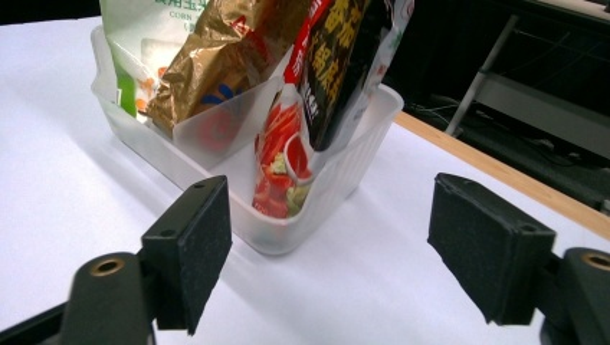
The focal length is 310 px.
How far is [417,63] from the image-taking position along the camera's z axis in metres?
1.617

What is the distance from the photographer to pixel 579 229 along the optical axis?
0.297m

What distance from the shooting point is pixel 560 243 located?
27.8 centimetres

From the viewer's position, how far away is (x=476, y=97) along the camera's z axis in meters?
1.504

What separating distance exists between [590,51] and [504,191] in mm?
1585

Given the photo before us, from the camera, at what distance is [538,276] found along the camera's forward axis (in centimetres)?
6.8

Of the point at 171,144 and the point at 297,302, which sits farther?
the point at 171,144

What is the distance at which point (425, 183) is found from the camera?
0.313m

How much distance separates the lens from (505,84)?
4.647 ft

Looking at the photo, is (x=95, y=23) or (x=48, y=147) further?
(x=95, y=23)

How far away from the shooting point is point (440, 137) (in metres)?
0.422

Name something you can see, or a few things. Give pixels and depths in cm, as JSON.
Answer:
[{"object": "red-and-black bag", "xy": [338, 58], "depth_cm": 16.3}]

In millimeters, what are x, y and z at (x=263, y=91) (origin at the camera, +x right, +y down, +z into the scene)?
(-37, -75, 290)

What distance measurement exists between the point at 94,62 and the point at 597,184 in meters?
2.075

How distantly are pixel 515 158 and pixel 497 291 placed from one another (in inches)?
73.37

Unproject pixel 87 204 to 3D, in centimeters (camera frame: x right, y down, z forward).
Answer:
(-16.3, 2.4, 23.3)

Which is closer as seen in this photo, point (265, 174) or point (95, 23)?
point (265, 174)

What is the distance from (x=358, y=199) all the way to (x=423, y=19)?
1603 millimetres
